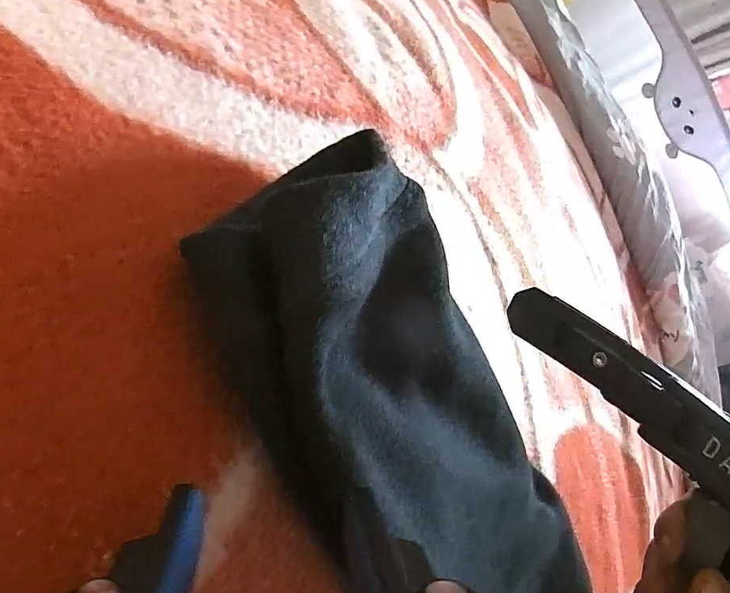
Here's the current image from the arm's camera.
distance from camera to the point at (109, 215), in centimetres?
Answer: 16.7 cm
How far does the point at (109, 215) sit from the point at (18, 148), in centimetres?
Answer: 4.7 cm
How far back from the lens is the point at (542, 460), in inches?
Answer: 15.5 in
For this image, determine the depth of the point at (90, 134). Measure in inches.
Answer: 6.7 in
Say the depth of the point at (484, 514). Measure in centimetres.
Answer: 24.9 cm
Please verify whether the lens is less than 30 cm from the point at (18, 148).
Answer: yes
